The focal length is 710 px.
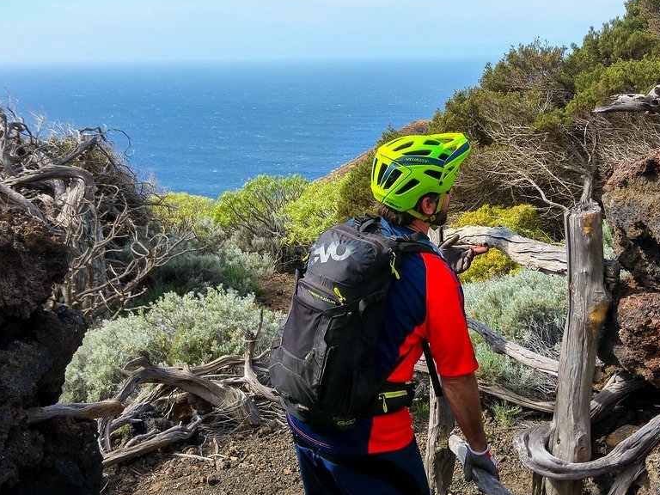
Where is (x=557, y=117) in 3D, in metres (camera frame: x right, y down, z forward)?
(3.35, -1.93, 10.48)

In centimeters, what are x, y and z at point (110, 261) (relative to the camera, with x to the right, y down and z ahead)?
(-309, 20, 984)

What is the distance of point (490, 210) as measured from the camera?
9.35m

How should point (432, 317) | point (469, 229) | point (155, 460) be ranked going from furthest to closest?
point (155, 460) > point (469, 229) > point (432, 317)

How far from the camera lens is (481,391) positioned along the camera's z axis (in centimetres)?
498

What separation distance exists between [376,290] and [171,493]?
2.74m

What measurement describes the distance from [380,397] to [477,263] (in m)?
5.57

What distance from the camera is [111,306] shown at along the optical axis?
8.79 meters

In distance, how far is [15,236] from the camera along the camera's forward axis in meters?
2.86

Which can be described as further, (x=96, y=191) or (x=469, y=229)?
(x=96, y=191)

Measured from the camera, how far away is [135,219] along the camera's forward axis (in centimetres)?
1116

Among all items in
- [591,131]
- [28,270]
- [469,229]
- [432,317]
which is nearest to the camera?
[432,317]

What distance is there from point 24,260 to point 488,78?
41.3 feet

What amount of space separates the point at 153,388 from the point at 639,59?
10.8 metres

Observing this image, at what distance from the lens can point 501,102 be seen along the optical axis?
1172 cm

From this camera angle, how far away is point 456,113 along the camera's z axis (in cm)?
1270

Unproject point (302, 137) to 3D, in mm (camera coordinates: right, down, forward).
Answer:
(-2583, -10165, 64577)

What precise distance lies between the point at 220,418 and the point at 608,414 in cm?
297

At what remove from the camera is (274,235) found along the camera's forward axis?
1218 centimetres

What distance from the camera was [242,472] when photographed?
4.71 metres

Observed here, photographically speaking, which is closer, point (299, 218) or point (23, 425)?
point (23, 425)

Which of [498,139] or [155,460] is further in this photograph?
[498,139]

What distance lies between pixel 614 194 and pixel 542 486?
136 centimetres
